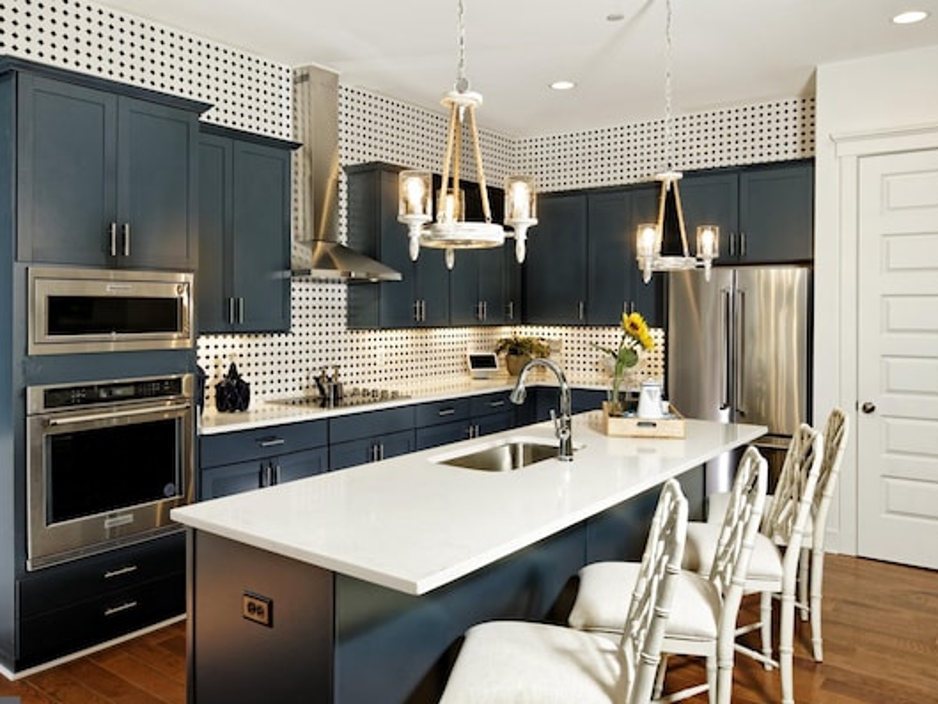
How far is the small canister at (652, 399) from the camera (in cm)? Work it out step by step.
Edge pixels: (650, 378), (650, 419)
Physical size: about 19.3 cm
Size in pixels = 419 - 378 = 41 px
Focal length: about 800 px
Distance from the camera = focal length * physical size / size in pixels = 800 * 19.3 / 41 = 376.6 cm
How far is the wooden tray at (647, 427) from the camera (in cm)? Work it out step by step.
Edge pixels: (602, 420), (685, 420)
Physical size: about 38.1 cm
Size in pixels = 685 - 602 = 83 px
Distance from the camera = focal length * physical size / size in pixels = 800 * 38.1 / 83 = 367.2 cm
